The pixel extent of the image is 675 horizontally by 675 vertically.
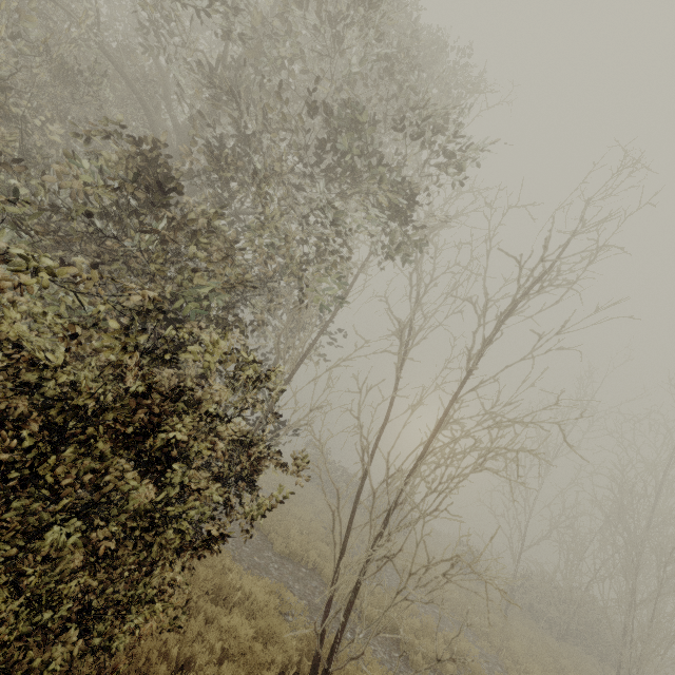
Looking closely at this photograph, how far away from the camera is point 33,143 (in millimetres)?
7449

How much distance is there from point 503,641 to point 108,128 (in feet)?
76.2

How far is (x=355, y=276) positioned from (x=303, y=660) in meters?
8.34

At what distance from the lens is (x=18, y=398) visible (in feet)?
7.98

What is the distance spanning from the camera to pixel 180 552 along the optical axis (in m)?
4.30

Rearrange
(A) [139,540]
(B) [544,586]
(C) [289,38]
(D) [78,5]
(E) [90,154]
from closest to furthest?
(A) [139,540], (E) [90,154], (C) [289,38], (D) [78,5], (B) [544,586]

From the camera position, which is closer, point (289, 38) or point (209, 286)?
point (209, 286)

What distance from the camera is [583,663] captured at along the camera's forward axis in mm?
15867

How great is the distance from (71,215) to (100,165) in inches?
55.8

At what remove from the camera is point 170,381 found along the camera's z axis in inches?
154

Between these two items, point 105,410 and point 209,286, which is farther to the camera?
point 209,286

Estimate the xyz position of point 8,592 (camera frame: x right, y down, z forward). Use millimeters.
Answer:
(-2698, 2092, 2771)

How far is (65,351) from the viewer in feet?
6.37

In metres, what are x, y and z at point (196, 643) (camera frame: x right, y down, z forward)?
(-2.22, 4.84, 5.33)

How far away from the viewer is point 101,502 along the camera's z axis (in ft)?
9.25

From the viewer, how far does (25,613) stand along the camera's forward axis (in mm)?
2580

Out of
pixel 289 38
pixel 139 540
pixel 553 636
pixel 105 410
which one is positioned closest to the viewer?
pixel 105 410

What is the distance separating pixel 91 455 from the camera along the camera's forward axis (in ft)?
8.62

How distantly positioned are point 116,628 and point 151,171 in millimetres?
5748

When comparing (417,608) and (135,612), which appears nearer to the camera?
(135,612)

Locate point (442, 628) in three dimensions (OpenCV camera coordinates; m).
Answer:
(3.90, 10.80, 12.55)

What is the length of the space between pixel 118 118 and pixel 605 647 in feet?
97.0

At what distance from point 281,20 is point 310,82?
6.92ft
